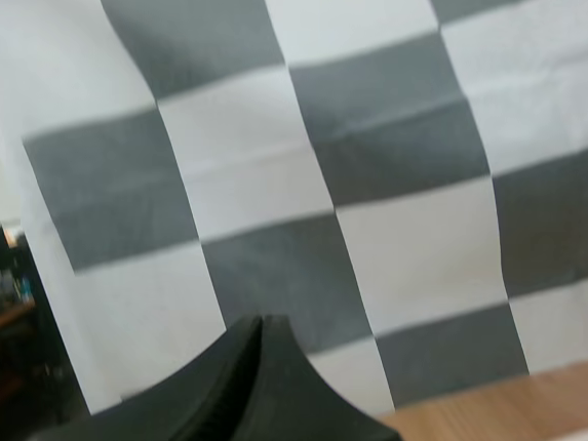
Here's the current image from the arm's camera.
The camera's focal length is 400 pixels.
estimated 3D distance, point (485,208) to point (274,267) (cm): 22.9
point (485,208) z-depth (cm): 39.4
measured distance point (486,363) to point (493,133) (cm): 25.4
range to point (493,133) (cm): 37.6
point (44,411) depth estimate (cm): 288.2
